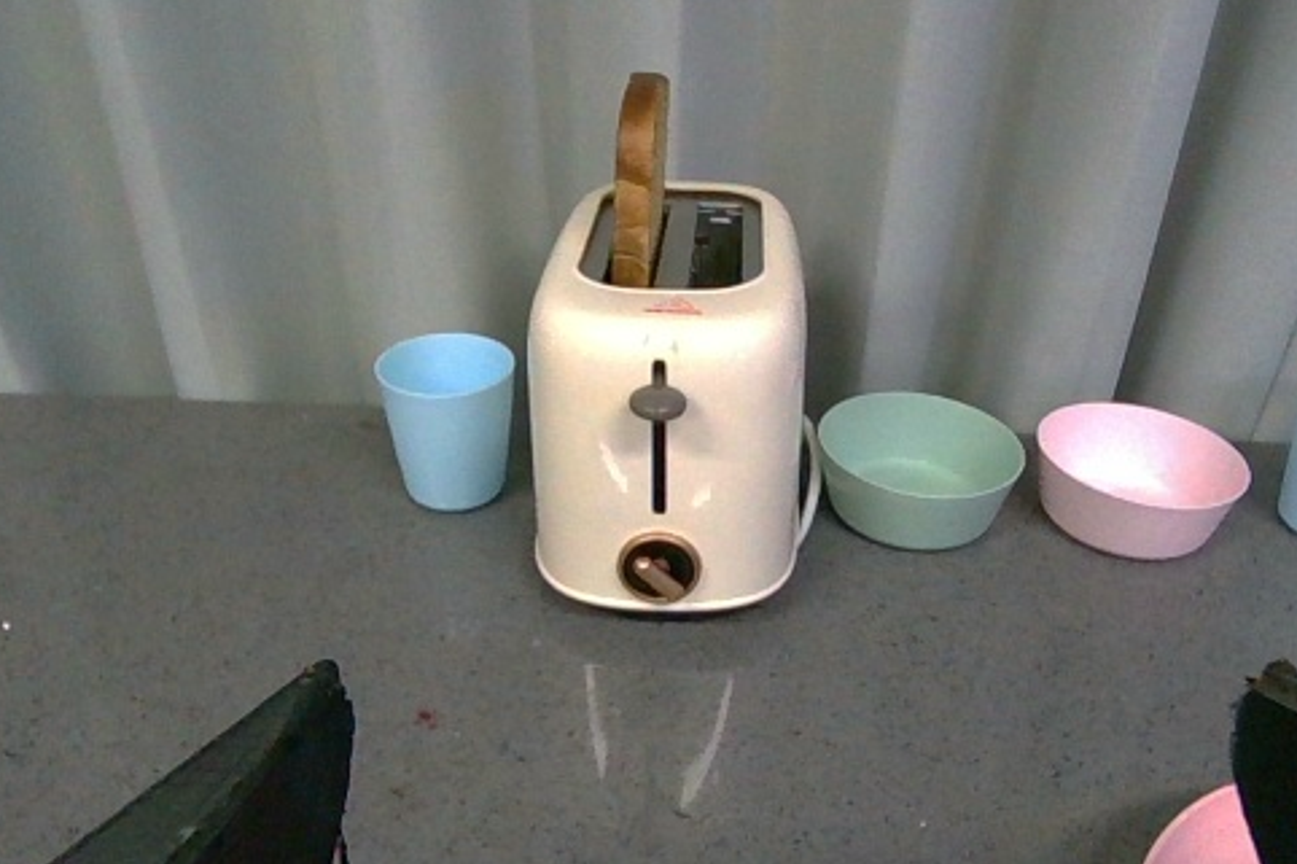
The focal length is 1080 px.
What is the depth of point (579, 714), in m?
0.49
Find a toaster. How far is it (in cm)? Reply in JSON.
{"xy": [674, 501], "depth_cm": 49.1}
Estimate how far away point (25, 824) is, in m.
0.42
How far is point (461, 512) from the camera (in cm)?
63.1
